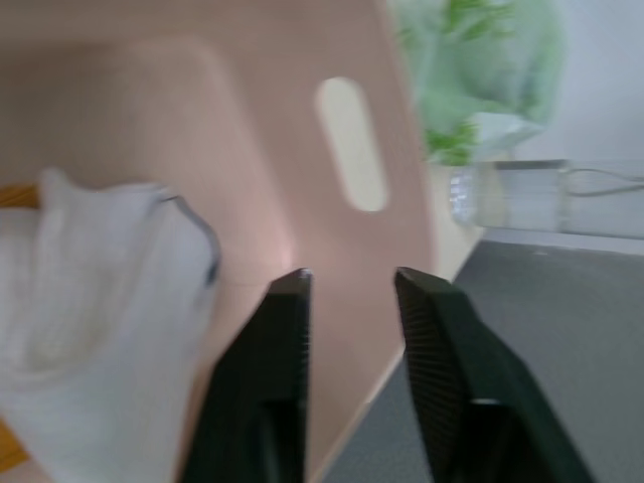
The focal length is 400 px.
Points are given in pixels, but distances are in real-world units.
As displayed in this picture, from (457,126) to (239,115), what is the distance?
0.21 metres

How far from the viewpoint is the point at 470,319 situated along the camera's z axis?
2.75 inches

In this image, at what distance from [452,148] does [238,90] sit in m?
0.23

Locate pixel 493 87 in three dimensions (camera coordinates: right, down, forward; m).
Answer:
(0.152, -0.134, 0.342)

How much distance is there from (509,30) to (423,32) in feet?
0.27

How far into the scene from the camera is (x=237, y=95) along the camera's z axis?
0.21 meters

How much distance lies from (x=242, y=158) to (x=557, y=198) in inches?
13.07

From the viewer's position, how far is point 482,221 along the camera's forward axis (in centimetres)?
46.7

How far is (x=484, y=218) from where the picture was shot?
0.46 meters

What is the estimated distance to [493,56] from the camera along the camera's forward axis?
0.34m

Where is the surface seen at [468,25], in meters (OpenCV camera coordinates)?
(0.122, -0.177, 0.320)

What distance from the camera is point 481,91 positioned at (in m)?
0.34

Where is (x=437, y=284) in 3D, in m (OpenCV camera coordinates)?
(0.025, 0.009, 0.084)

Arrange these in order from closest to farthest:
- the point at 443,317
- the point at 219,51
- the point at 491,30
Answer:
the point at 443,317, the point at 219,51, the point at 491,30

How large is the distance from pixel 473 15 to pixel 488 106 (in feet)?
0.24

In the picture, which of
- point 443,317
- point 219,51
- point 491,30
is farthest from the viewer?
point 491,30

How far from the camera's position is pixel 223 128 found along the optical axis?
0.22 meters

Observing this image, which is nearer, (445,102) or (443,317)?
(443,317)

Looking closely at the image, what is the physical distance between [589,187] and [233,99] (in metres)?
0.34

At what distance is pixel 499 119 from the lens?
0.36 metres

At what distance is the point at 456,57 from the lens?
33.2 centimetres

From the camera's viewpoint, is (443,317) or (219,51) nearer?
(443,317)
